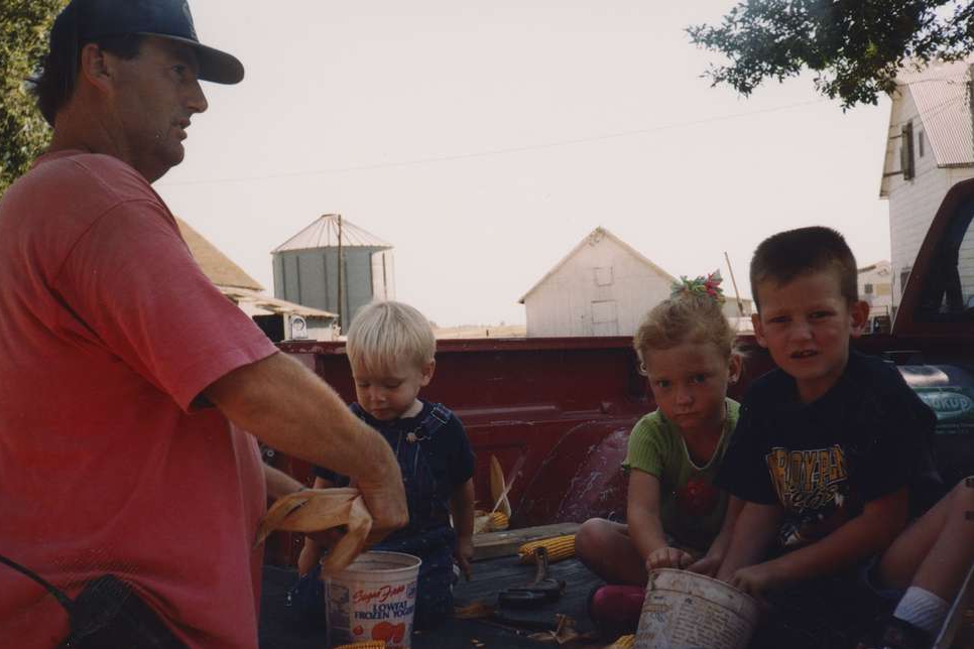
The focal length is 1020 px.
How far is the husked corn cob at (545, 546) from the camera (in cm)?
380.9
